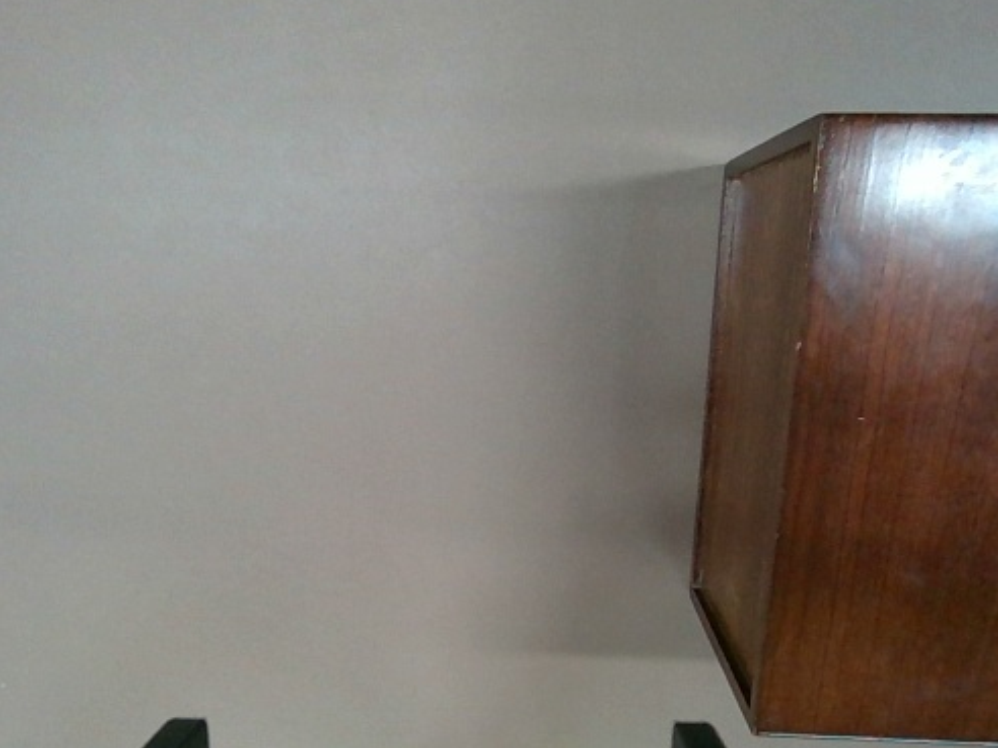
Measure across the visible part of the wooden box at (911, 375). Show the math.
Real size ~ 33.9 cm
Opposite edges: (911, 116), (911, 736)
Size in pixels = 736 - 116 = 620 px
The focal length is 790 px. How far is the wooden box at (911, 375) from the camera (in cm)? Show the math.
Depth = focal length * real size / size in pixels = 790 * 33.9 / 620 = 43.2 cm
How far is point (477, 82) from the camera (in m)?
0.58
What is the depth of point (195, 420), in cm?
65.5
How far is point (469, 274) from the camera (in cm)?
61.3
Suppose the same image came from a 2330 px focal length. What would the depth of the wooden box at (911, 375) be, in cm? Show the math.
Depth = focal length * real size / size in pixels = 2330 * 33.9 / 620 = 127.4 cm
